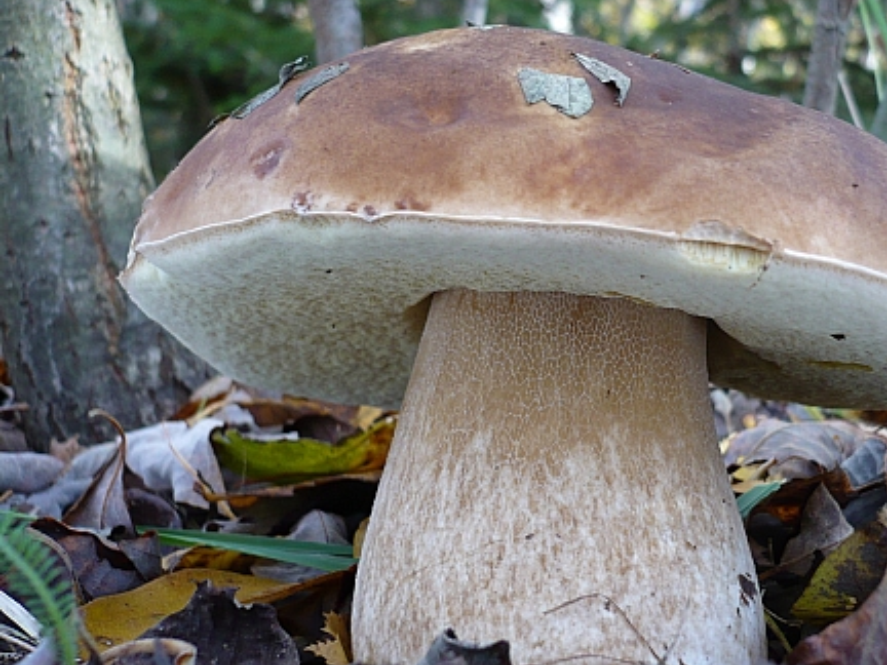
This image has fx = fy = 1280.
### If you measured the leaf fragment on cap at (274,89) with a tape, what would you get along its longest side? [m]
0.018 m

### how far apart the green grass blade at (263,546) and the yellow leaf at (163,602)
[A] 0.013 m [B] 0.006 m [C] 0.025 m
[C] 0.025 m

